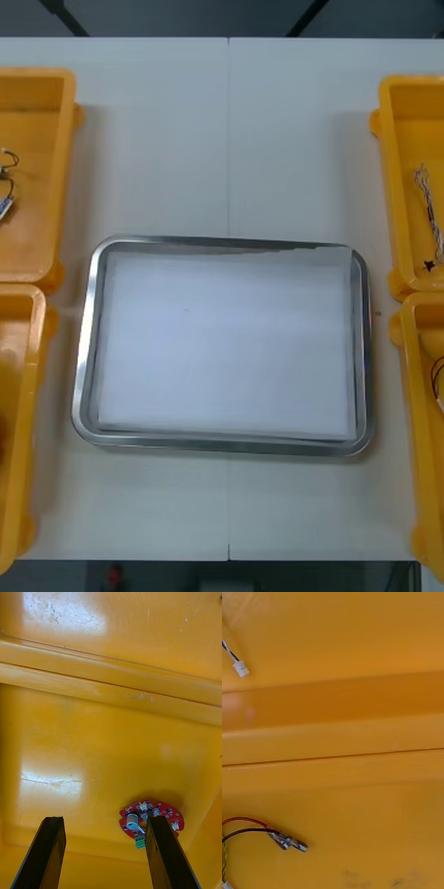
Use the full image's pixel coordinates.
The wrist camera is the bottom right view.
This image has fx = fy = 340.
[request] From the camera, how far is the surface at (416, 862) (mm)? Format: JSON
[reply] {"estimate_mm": 237}
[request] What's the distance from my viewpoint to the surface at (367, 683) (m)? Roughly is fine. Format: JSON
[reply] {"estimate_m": 0.19}
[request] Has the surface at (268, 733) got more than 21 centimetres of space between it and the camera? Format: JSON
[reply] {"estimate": false}
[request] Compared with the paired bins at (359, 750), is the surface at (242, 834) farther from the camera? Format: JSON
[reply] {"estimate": true}
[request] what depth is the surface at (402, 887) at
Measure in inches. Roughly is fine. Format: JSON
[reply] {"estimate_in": 10}
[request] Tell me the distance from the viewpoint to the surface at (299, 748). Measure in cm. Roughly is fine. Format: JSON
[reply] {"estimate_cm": 14}
